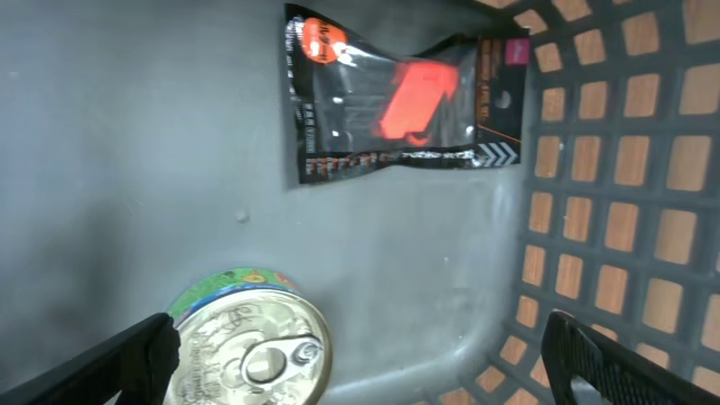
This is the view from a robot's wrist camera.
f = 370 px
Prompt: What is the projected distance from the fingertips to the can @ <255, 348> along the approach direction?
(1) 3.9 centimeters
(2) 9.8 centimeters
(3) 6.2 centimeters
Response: (1) 3.9 centimeters

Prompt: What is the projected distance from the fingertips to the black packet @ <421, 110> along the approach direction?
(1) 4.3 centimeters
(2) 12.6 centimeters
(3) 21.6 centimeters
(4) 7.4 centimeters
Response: (2) 12.6 centimeters

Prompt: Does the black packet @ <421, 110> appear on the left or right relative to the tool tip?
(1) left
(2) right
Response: (2) right

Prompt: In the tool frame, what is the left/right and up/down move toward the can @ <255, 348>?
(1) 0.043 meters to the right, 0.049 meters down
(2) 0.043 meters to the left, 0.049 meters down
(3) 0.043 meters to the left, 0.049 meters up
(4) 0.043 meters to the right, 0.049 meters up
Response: (2) 0.043 meters to the left, 0.049 meters down

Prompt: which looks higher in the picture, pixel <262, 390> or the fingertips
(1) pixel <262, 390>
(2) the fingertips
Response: (2) the fingertips

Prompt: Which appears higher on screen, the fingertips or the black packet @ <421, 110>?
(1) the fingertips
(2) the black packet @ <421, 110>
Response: (2) the black packet @ <421, 110>

